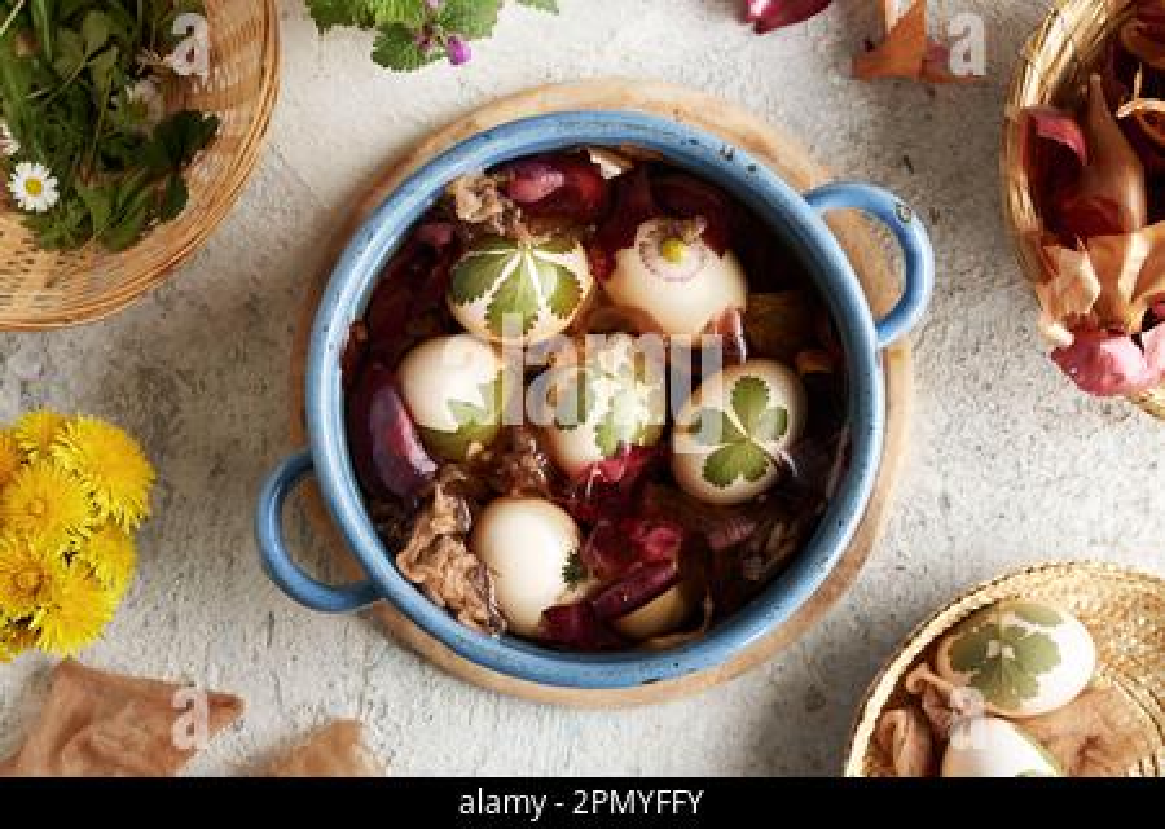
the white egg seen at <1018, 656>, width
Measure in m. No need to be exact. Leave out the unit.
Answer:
0.04
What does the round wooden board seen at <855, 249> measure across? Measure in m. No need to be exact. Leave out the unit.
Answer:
0.24
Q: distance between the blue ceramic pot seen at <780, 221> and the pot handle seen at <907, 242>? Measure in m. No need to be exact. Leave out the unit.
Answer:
0.05
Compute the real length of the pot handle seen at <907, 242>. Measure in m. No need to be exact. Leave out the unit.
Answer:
0.05
